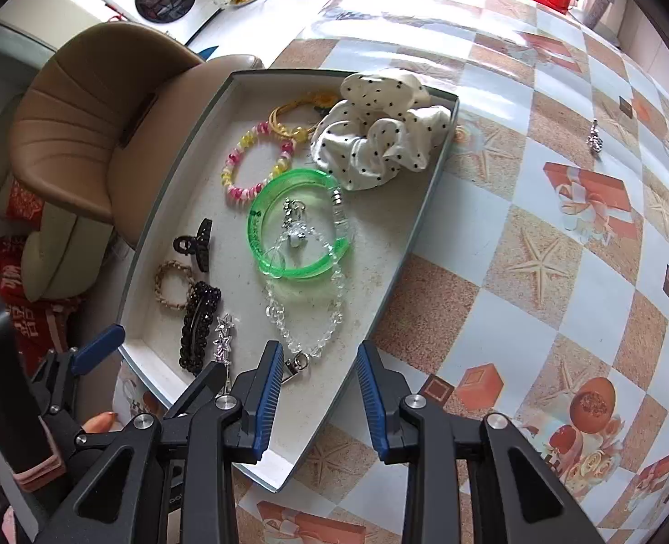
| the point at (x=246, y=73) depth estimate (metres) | 0.20 |
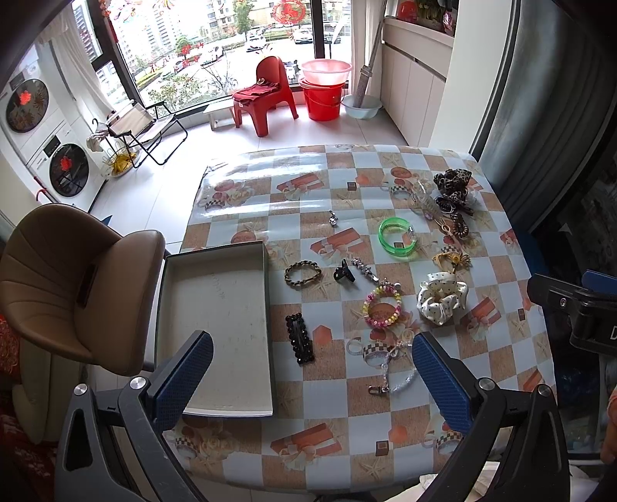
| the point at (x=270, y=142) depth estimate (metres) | 1.54 |
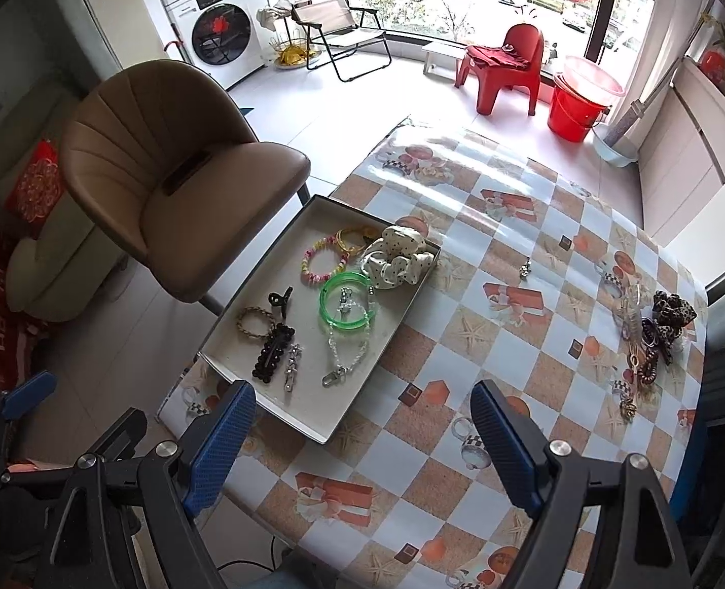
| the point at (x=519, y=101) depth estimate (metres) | 1.51 |
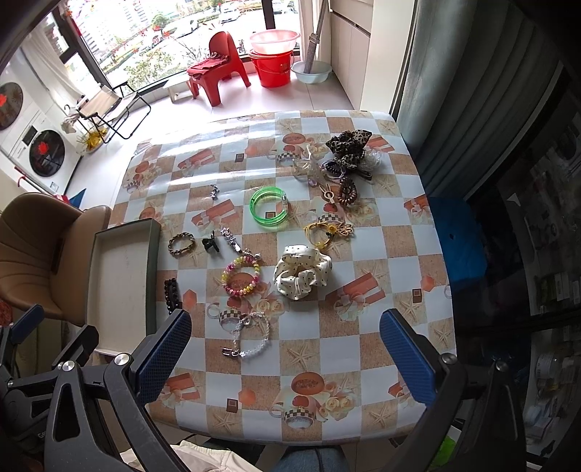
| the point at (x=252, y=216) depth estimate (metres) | 0.43 |
